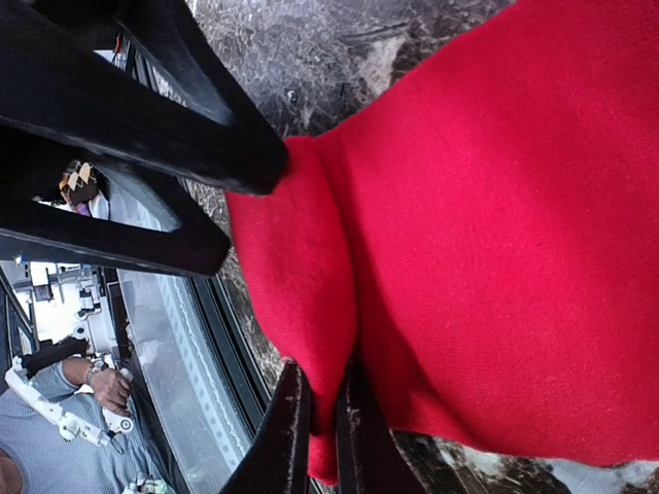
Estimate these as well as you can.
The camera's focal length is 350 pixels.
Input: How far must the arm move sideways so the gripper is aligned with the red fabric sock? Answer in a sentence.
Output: I'd say 2.6 centimetres right.
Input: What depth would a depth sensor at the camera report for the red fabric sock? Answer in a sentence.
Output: I'd estimate 6.1 centimetres.
